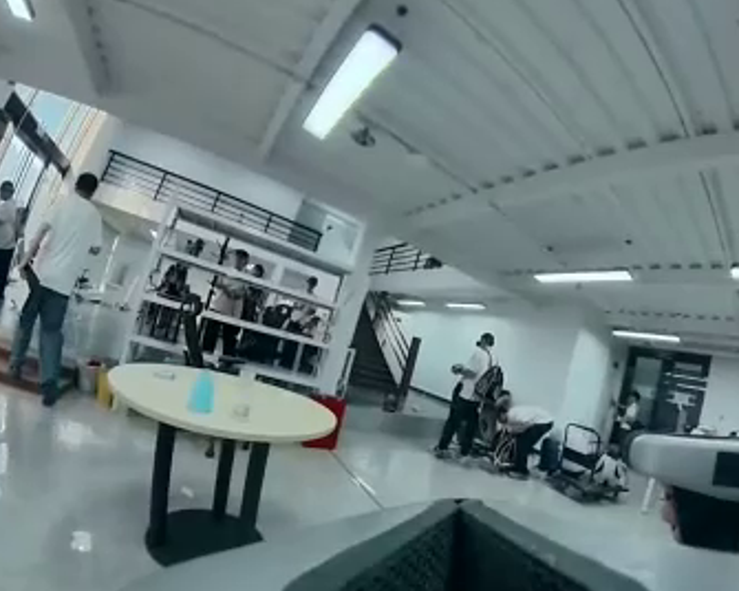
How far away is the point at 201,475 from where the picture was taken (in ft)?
6.583

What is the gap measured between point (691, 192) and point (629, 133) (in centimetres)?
78.7

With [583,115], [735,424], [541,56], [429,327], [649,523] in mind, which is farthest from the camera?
[429,327]

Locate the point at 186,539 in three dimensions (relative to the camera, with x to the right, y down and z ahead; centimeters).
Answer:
(-88.8, 104.6, 123.4)

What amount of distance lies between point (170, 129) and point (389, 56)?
2734mm

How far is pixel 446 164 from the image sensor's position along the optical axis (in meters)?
2.926

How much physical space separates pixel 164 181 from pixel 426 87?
749.6 cm

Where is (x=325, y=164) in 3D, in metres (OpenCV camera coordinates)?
(-0.512, -1.445, 3.690)

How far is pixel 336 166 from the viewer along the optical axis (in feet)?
12.030

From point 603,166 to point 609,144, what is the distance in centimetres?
17.3

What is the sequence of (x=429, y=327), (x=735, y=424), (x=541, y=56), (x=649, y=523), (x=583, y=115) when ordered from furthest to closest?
(x=429, y=327) → (x=735, y=424) → (x=649, y=523) → (x=583, y=115) → (x=541, y=56)

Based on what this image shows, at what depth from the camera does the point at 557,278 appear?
3498 mm

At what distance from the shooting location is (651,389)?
4449 millimetres

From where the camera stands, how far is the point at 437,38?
5.564 feet

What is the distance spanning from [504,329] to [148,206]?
8.157 m

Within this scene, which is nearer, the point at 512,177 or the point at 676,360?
the point at 512,177

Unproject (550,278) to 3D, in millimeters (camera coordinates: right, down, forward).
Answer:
(2122, -244, 3575)

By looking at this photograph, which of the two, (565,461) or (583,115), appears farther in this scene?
(565,461)

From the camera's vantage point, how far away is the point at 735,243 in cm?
185.2

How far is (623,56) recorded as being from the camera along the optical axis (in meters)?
1.227

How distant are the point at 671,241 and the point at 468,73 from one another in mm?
2456

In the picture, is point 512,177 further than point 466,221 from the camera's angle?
No

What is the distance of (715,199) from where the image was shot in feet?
5.397
